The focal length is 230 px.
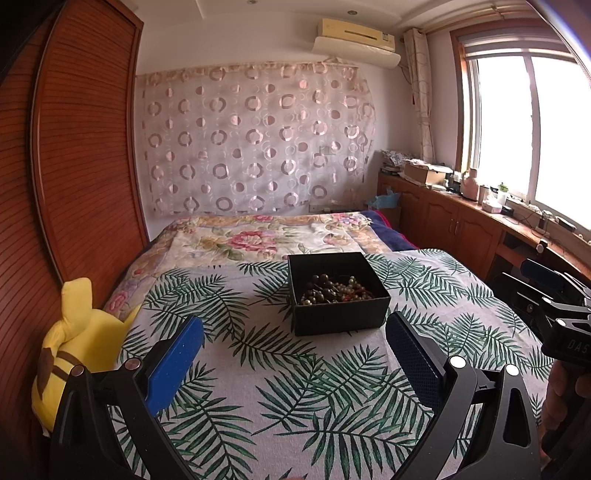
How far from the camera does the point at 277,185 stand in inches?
83.19

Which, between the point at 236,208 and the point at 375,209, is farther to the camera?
the point at 236,208

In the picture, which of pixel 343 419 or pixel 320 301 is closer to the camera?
pixel 343 419

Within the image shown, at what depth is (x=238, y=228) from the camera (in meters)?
1.368

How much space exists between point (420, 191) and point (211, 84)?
206.1cm

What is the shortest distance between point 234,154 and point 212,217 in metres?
0.814

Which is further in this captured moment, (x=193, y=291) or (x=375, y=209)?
(x=375, y=209)

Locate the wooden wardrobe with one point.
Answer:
(74,166)

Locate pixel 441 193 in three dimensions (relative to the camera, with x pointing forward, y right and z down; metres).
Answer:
(1.407, 1.101, -0.437)

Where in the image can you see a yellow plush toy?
(79, 355)

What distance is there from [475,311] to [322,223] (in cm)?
117.3

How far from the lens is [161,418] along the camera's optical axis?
0.539ft

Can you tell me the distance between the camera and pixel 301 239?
4.106 ft

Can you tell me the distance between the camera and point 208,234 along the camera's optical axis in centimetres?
126.5

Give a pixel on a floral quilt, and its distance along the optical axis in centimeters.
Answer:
[259, 236], 128.1 centimeters

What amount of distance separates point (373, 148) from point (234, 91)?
1.479 m

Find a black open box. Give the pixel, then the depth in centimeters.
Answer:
(338, 295), 33.7 centimeters

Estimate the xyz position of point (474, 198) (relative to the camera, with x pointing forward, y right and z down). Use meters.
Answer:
(1.278, 1.350, -0.402)

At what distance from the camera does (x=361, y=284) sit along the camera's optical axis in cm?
37.0

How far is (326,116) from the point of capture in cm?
186.4

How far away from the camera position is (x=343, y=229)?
138.1cm
